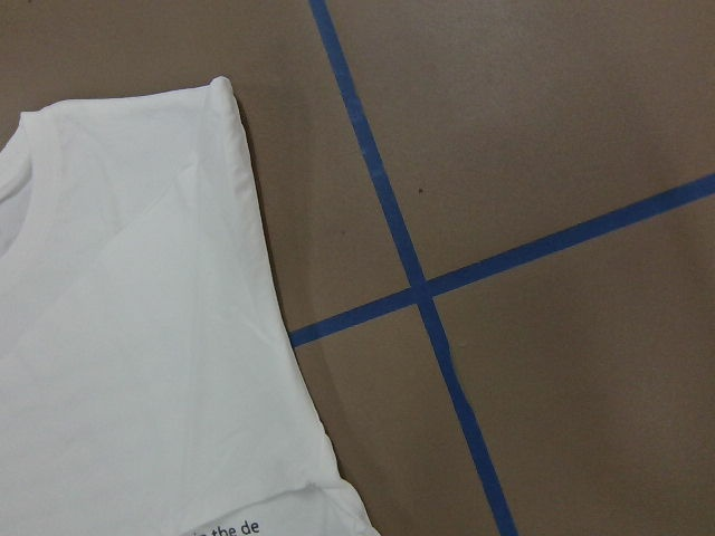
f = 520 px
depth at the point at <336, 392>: 32.2 centimeters
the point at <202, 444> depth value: 34.1 centimeters
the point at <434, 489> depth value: 30.2 centimeters
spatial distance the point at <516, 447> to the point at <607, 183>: 15.4 centimeters
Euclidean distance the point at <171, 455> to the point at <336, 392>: 12.6 centimeters
